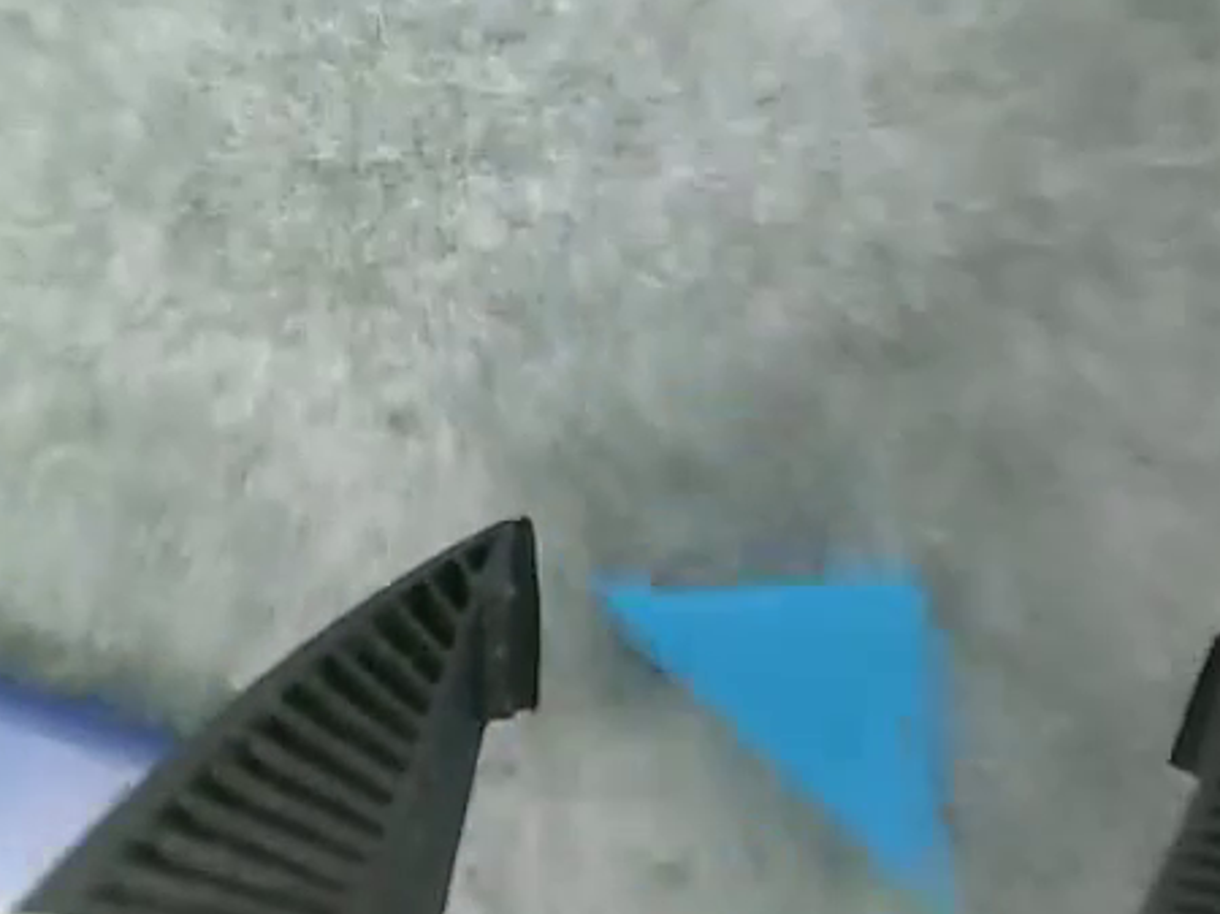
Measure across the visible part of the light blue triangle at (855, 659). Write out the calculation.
Actual span ≈ 2.5 cm
Edge pixels: (764, 760), (919, 589)
Span in the image = sqrt((919 - 764)^2 + (760 - 589)^2) = 231 px
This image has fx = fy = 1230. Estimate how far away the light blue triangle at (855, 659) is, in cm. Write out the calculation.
Distance from the camera = focal length * actual span / span in the image = 1230 * 2.5 / 231 = 13.3 cm
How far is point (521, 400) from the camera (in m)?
0.14
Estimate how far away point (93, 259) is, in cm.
14.0
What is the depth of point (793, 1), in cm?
14.6
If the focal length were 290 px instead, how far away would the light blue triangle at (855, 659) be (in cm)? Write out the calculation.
Distance from the camera = focal length * actual span / span in the image = 290 * 2.5 / 231 = 3.1 cm
